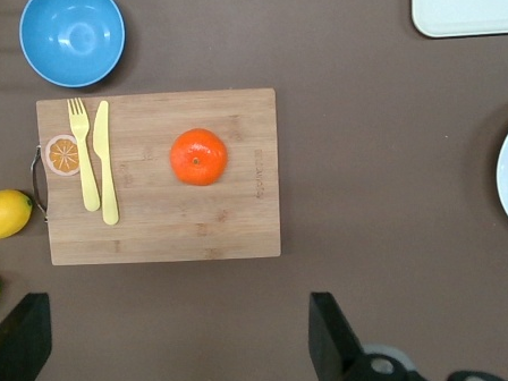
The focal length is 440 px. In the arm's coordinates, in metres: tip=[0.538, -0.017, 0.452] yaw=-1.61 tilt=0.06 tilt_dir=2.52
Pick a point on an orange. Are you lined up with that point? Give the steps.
Orange: pixel (199, 153)
Going straight down, the gripper lands at: (211, 141)
Error right in the picture ~ -0.015 m
Error up in the picture ~ -0.014 m
Picture right, in the arm's axes = (cos(yaw), sin(yaw)) = (cos(-1.61), sin(-1.61)) = (-0.039, -0.999)
Picture up, in the arm's axes = (-sin(yaw), cos(yaw)) = (0.999, -0.039)
Move = error right * picture right + error up * picture up = -0.015 * (-0.039, -0.999) + (-0.014) * (0.999, -0.039) = (-0.013, 0.016) m
New position = tip + move = (0.538, -0.017) + (-0.013, 0.016) = (0.525, -0.001) m
Length of the move = sqrt((-0.013)**2 + 0.016**2) = 0.021 m
Lined up (within 0.02 m)? 0.021 >= 0.02, so no
